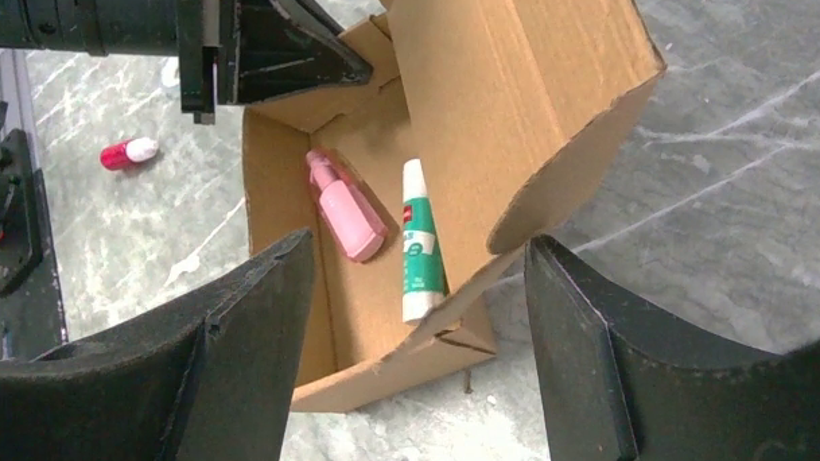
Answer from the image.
Query: Which would be closer to the fingertips, the green-and-white glue stick or the box at column 509, row 51?
Result: box
